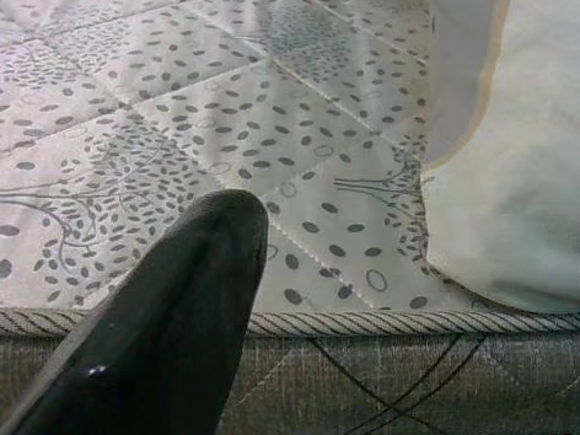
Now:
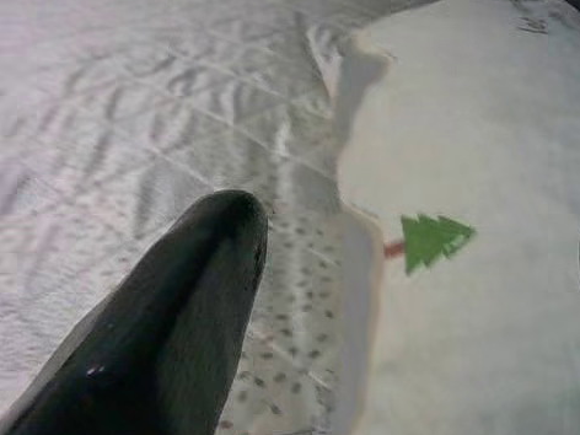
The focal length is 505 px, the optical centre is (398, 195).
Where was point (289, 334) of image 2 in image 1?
[358, 100]
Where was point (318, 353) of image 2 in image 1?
[394, 120]
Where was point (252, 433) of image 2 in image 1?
[318, 172]
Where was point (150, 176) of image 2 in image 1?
out of view
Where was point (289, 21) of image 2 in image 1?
out of view
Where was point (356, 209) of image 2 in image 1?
out of view
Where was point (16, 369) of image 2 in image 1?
[39, 81]
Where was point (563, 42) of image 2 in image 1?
out of view
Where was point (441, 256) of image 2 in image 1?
out of view
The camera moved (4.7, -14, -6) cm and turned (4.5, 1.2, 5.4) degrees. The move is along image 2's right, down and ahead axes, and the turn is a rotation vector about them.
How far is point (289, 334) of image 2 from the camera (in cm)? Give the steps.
In image 1: (358, 100)
Lens distortion: small
With the camera's turn undone = (358, 100) rotated by (-4.5, -1.2, -5.4) degrees = (341, 145)
Parallax in y = 145 − 334 = -189 px
Pixels from centre = 145 − 195 = -50 px
Depth = (focal length × move down − pixels from centre × move ahead) / parallax = (505 × (-14) − (-50) × (-6)) / (-189) = (-7070 − 300) / (-189) = -7370 / (-189) = 39.0 cm
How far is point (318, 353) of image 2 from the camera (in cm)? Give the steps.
In image 1: (394, 120)
Lens distortion: small
With the camera's turn undone = (394, 120) rotated by (-4.5, -1.2, -5.4) degrees = (378, 161)
Parallax in y = 161 − 353 = -192 px
Pixels from centre = 161 − 195 = -34 px
Depth = (focal length × move down − pixels from centre × move ahead) / parallax = (505 × (-14) − (-34) × (-6)) / (-192) = (-7070 − 204) / (-192) = -7274 / (-192) = 37.9 cm
